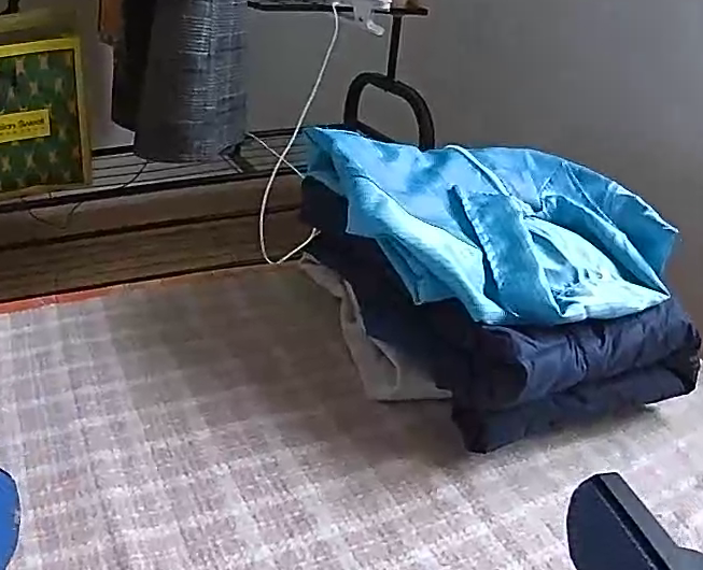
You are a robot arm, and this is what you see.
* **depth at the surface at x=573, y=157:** 149.0 cm
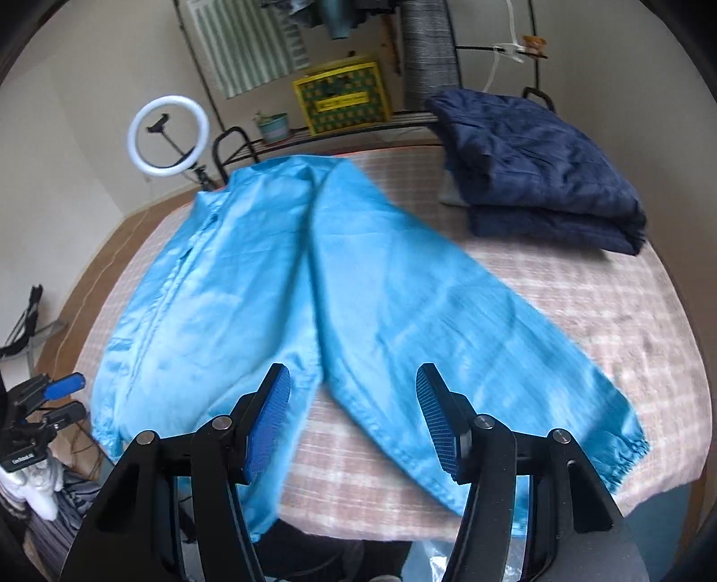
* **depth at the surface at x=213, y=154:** 107.8 cm
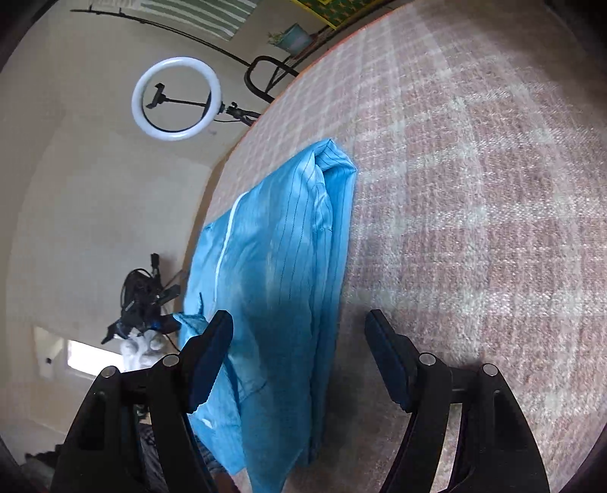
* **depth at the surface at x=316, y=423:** 11.4 cm
